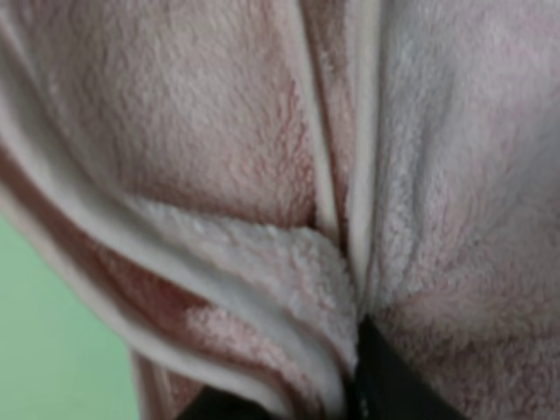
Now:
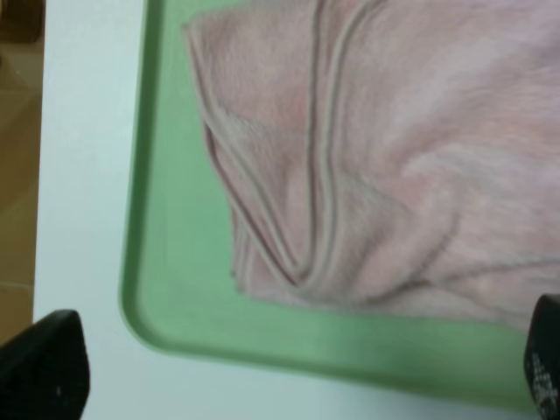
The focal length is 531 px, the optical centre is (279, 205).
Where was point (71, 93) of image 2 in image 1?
out of view
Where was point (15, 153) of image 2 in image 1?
out of view
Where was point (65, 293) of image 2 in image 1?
out of view
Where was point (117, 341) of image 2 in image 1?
out of view
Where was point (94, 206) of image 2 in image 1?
out of view
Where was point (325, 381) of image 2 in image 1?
out of view
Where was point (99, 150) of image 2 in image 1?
out of view
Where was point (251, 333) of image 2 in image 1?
out of view
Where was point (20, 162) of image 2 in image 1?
out of view
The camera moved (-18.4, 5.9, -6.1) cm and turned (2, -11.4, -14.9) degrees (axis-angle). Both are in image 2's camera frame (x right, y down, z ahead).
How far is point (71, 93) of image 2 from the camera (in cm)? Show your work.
Match in image 1: out of view, so can't triangulate
Depth by eye ≈ 34.1 cm
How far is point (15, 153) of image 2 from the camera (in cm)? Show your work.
Match in image 1: out of view, so can't triangulate
Depth by eye ≈ 137.3 cm
